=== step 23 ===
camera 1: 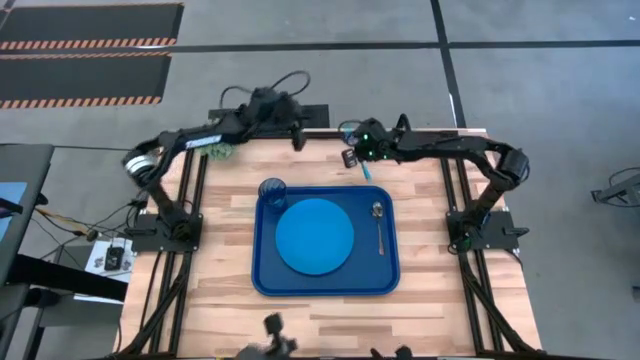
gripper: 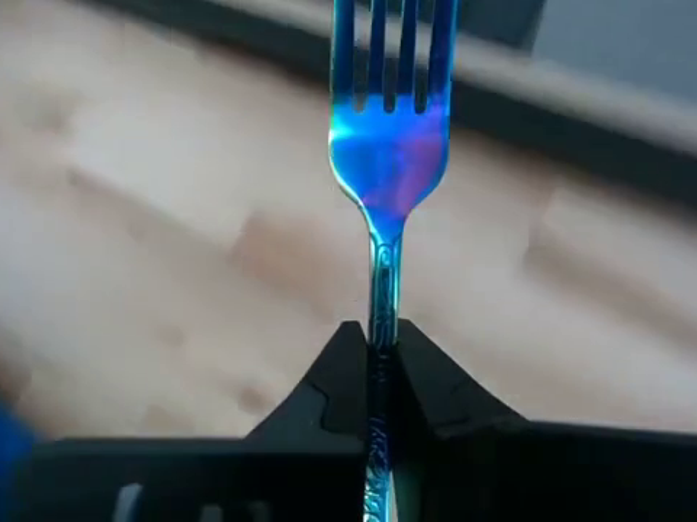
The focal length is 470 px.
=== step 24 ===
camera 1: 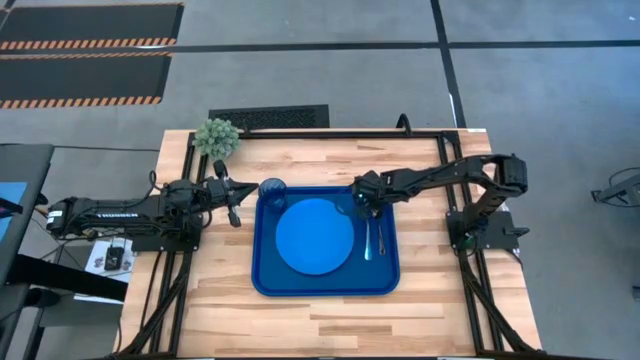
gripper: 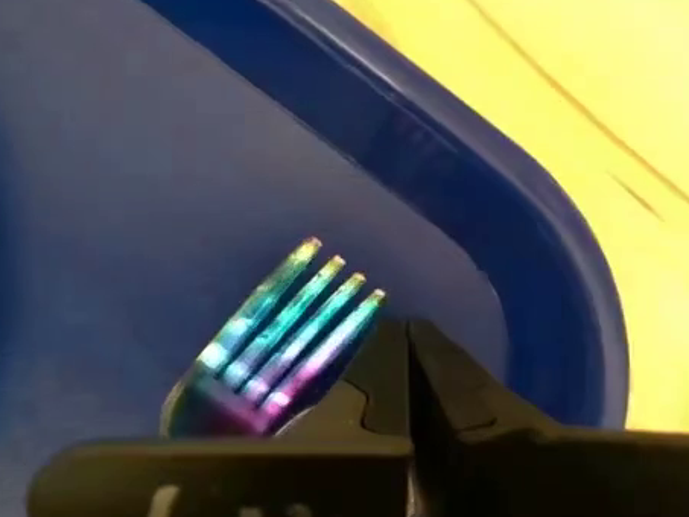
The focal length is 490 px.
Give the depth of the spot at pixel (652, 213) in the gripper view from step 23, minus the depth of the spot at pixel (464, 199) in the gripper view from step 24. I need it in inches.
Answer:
2.7
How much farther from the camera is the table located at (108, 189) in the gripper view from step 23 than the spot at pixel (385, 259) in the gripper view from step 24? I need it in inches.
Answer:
4.5
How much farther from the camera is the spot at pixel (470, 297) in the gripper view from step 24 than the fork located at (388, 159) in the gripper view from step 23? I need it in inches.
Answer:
1.2
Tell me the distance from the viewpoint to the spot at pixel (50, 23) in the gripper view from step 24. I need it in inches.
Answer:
4.7
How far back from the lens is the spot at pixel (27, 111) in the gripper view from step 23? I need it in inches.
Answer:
10.5
